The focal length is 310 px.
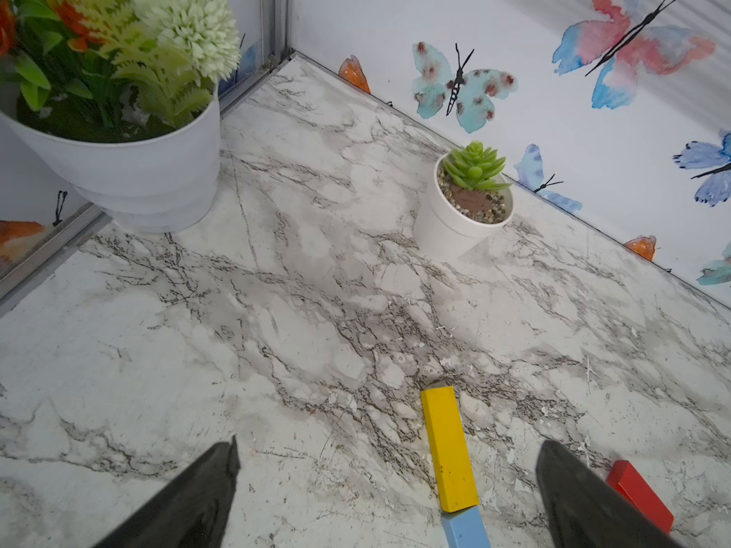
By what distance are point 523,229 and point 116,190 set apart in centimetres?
45.1

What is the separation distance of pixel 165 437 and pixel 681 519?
1.637ft

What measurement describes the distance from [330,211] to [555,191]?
1.258 ft

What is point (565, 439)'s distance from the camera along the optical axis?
1.005 ft

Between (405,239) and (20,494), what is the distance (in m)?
0.358

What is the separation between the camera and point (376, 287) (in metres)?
0.329

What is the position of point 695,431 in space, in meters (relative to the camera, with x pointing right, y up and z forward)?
(0.405, -0.181, 0.352)

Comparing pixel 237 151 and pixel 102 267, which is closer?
pixel 102 267

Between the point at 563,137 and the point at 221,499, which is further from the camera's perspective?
the point at 563,137

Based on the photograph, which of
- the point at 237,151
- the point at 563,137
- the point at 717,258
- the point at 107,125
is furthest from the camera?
the point at 717,258

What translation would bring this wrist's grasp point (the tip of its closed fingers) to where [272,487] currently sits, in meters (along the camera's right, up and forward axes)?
(-0.076, -0.101, 0.141)

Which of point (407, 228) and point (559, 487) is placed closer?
point (559, 487)

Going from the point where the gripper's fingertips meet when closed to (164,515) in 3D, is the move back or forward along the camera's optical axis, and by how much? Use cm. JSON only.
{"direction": "back", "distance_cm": 2.8}

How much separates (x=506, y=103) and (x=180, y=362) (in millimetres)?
493

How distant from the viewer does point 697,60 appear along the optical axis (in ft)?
1.074

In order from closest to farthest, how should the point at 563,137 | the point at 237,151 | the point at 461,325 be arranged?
the point at 461,325 < the point at 237,151 < the point at 563,137

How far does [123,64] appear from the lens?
178 mm

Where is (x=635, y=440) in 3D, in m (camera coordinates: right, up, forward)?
(0.303, -0.175, 0.325)

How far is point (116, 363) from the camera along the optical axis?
0.811 ft

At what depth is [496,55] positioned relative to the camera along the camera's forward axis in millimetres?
399

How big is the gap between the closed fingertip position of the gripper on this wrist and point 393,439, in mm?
196

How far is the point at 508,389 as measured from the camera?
0.315 metres

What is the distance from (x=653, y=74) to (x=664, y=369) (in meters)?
0.346

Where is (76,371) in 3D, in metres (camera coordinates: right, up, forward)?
(-0.216, -0.068, 0.239)

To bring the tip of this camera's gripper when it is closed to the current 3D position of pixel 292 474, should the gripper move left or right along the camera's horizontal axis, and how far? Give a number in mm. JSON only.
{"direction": "left", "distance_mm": 62}

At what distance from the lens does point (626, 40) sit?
0.340 meters

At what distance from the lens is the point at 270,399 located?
26.1cm
